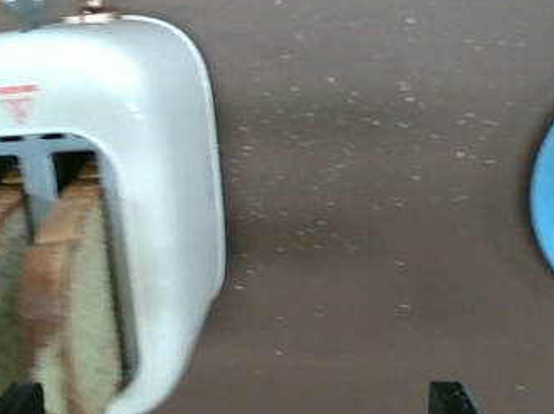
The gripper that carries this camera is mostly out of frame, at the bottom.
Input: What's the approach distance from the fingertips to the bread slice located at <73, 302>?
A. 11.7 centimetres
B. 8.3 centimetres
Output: A
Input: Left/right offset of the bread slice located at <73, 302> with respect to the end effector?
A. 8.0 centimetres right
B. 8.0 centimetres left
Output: B
